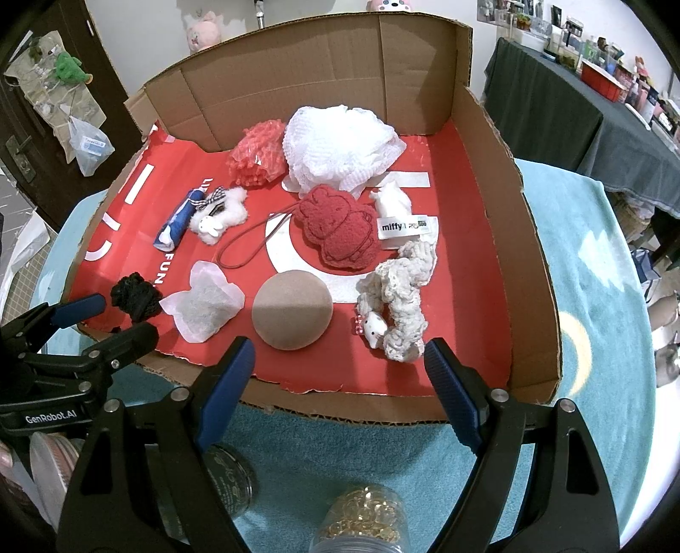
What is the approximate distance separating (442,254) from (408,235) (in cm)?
3.7

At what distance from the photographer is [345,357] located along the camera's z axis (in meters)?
0.151

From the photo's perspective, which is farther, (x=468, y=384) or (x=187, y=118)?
(x=187, y=118)

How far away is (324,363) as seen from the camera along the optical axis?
15.0cm

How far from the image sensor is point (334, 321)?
0.163 meters

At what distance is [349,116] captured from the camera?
16.9 cm

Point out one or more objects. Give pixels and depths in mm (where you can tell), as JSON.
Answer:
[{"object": "cream crochet scrunchie", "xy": [402, 298], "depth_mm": 123}, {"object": "light blue cloth", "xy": [595, 255]}, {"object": "white tissue pouch", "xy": [204, 309], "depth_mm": 162}, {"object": "red plush", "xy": [340, 228], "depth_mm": 162}, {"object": "red bobbled sponge", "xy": [257, 153], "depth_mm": 200}, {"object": "brown round puff", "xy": [293, 311], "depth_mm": 163}]

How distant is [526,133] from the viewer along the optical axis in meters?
0.587

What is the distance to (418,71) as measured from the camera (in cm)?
18.2

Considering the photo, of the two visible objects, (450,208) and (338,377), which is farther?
(450,208)

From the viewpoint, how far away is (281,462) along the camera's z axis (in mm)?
126

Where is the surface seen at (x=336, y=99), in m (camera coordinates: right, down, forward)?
(-0.002, -0.173, 0.224)

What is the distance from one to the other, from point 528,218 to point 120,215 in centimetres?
35.4

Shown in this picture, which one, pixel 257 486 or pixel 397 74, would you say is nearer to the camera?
pixel 257 486

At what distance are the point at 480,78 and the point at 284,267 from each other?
116.5cm

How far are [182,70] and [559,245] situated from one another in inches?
16.36

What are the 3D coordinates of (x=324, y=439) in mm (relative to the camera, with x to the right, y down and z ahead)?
(-8, 99, 132)

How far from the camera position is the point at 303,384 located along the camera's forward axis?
5.63 inches
